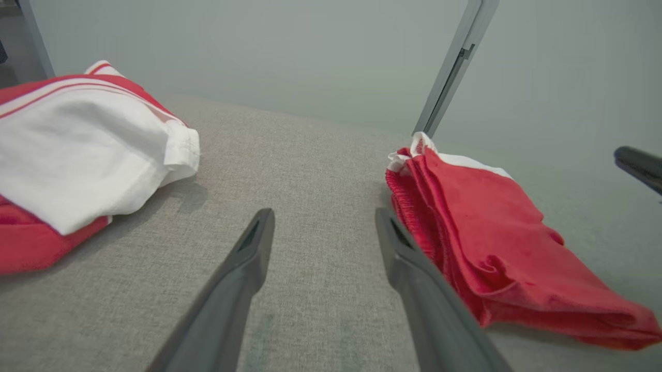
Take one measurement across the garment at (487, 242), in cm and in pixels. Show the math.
Real size ~ 19.7 cm
Endpoints: (394, 153), (592, 343)
Size in pixels = sqrt((592 - 394)**2 + (343 - 153)**2) = 274 px
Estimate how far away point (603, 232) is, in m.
0.295
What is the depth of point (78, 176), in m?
0.153
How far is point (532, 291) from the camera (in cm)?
12.8
